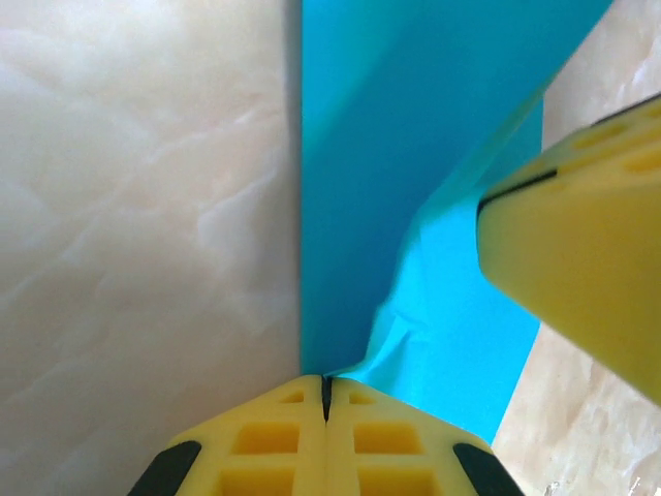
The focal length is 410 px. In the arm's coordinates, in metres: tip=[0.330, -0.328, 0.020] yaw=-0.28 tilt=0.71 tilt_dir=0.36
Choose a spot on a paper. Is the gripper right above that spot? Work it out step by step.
Paper: pixel (351, 155)
Where the gripper would land: (318, 394)
Error right in the image ~ 0.007 m
Error up in the image ~ 0.056 m
Image right, in the arm's axes = (cos(yaw), sin(yaw)) = (cos(-0.28), sin(-0.28)) = (0.961, -0.276)
Image up, in the arm's axes = (-sin(yaw), cos(yaw)) = (0.276, 0.961)
Move = error right * image right + error up * image up = 0.007 * (0.961, -0.276) + 0.056 * (0.276, 0.961) = (0.022, 0.052) m
Target = tip + move = (0.330, -0.328) + (0.022, 0.052) = (0.352, -0.276) m
Length of the move = sqrt(0.022**2 + 0.052**2) = 0.056 m
Lined up (within 0.02 m)? 0.056 >= 0.02, so no
